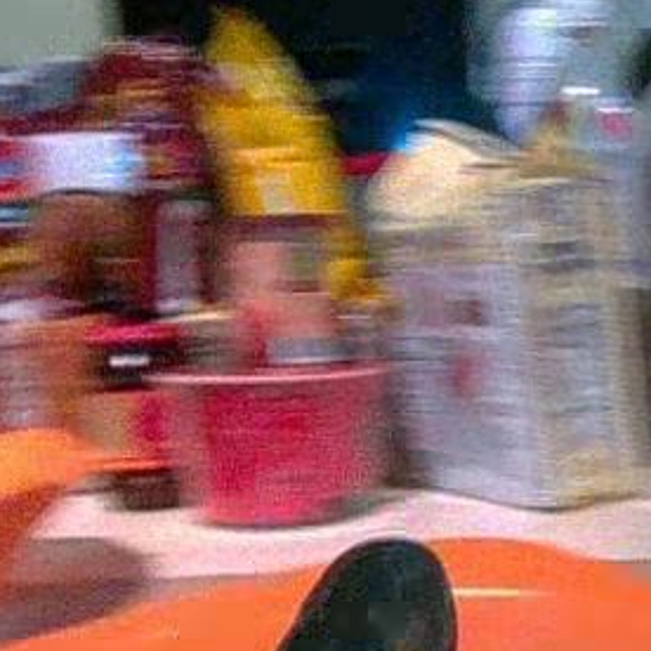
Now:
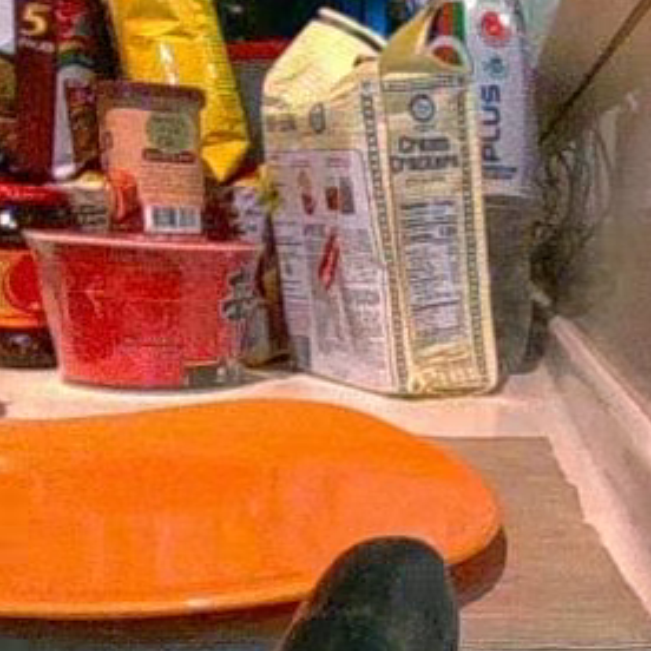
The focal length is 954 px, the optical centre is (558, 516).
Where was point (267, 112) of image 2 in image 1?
[384, 228]
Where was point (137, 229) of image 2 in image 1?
[267, 363]
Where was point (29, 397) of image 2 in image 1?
[163, 545]
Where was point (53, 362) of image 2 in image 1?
[185, 502]
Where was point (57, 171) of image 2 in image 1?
[167, 305]
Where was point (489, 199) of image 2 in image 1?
[621, 295]
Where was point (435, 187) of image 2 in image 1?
[568, 291]
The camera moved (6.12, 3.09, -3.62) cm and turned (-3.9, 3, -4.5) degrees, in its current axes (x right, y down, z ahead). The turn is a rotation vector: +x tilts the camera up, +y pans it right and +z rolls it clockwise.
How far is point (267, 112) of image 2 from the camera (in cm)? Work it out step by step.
Same point in image 1: (384, 228)
Lens distortion: small
Without the rotation = (384, 228) rotated by (3.9, -3, 4.5) degrees = (354, 137)
Disparity in x = 354 - 267 = 87 px
Pixels from centre = 354 - 558 = -204 px
Depth = (focal length × move right - pixels from centre × move ahead) / disparity = (954 × 6.12 - (-204) × (-3.62)) / 87 = (5838.48 - 738.48) / 87 = 5100 / 87 = 58.6 cm
